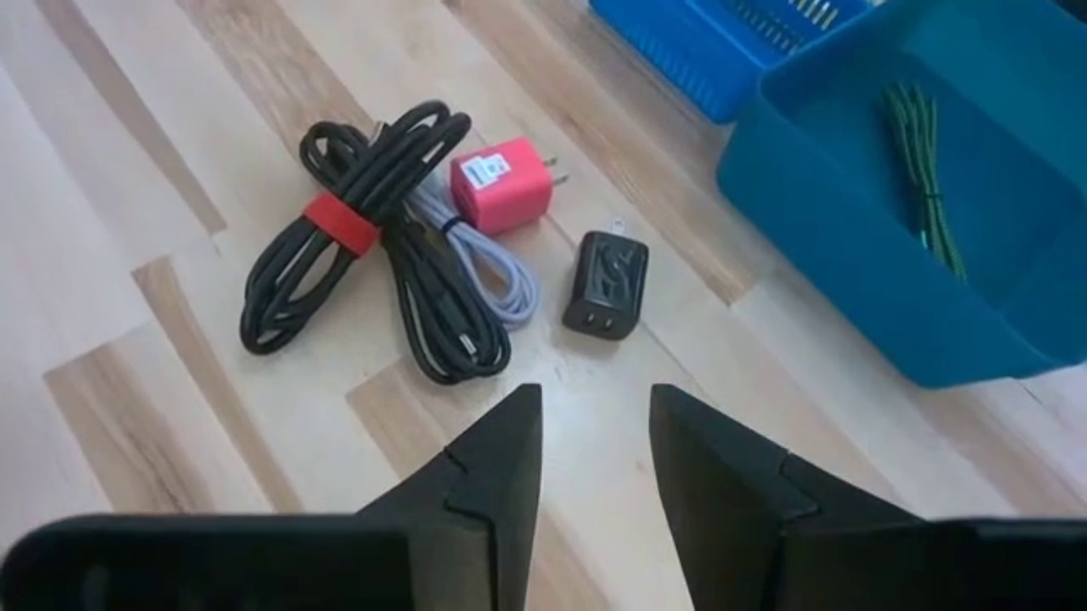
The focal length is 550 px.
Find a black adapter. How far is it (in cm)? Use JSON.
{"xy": [602, 314], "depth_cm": 24.3}
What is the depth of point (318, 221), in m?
0.218
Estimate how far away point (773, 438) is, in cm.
26.0
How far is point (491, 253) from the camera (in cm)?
25.5
